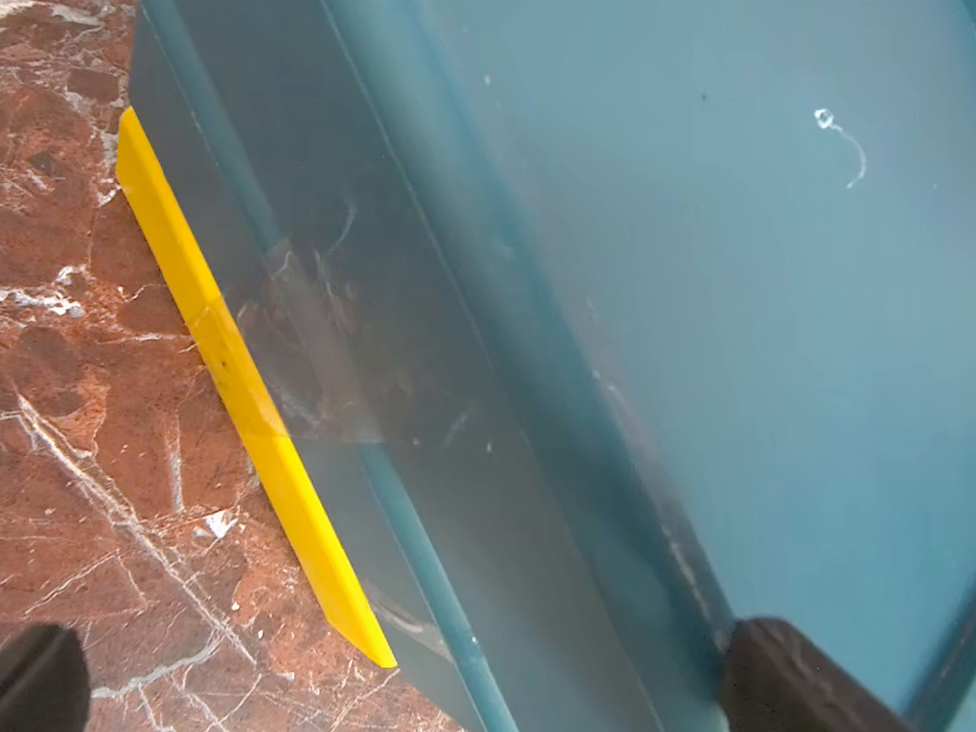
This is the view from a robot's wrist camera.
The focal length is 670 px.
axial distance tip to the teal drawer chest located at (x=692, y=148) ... 57 mm.
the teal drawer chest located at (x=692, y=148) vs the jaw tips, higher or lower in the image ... Higher.
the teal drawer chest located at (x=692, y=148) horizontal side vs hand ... Right.
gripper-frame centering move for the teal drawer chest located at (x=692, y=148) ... Right: 53 mm / up: 52 mm.
